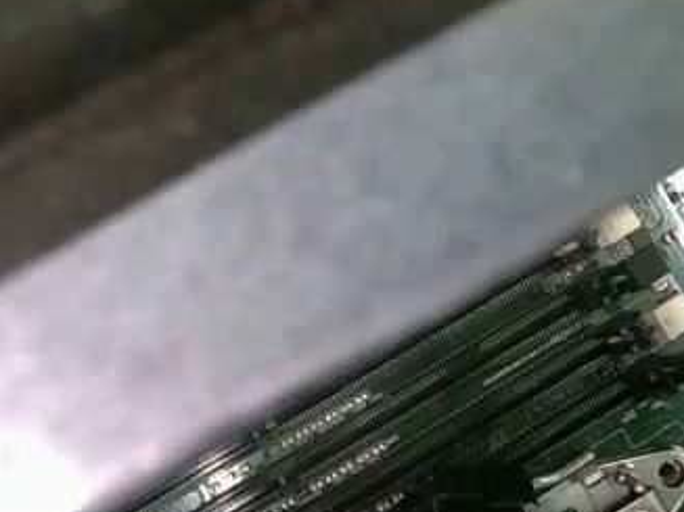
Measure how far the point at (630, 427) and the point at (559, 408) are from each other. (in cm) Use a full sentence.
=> The estimated distance from the point at (559, 408) to the point at (630, 427) is 1.6 cm.
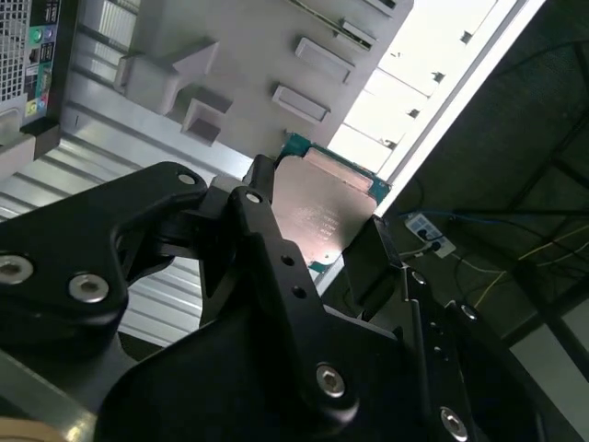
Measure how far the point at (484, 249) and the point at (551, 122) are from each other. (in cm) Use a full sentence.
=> The estimated distance from the point at (551, 122) to the point at (484, 249) is 51.0 cm.
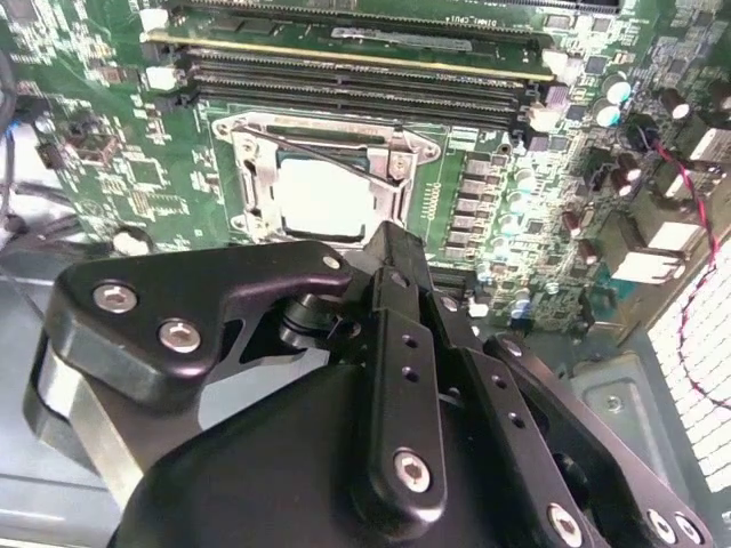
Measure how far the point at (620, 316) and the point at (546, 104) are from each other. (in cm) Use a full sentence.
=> The estimated distance from the point at (546, 104) to the point at (620, 316) is 13.2 cm.
